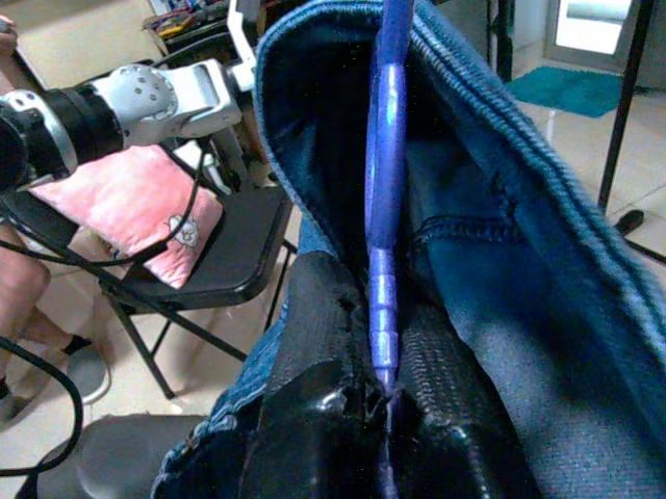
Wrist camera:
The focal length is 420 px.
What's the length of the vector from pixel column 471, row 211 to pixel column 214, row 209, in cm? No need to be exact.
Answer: 92 centimetres
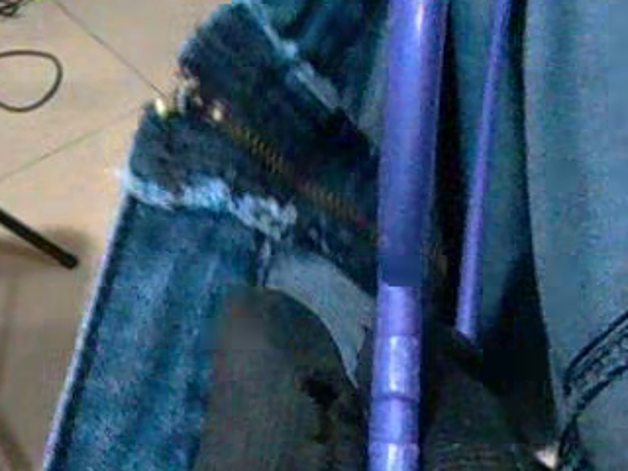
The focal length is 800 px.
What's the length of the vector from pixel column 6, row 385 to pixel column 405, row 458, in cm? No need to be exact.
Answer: 100 centimetres
